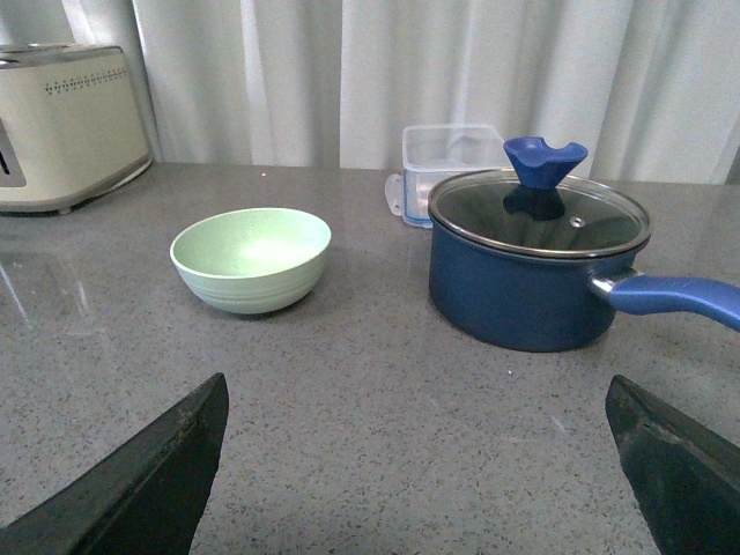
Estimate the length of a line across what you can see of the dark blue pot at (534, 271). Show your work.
True size ≈ 14.7 cm
Edges: (582, 146), (585, 345)
Size in the image = sqrt((585 - 582)^2 + (345 - 146)^2) = 199 px
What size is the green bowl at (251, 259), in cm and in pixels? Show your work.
True size ≈ 11.8 cm
Edges: (175, 267), (328, 256)
Size in the image = sqrt((328 - 175)^2 + (267 - 256)^2) = 153 px
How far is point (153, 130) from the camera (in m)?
0.743
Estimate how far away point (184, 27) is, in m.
0.661
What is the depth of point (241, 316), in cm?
39.0
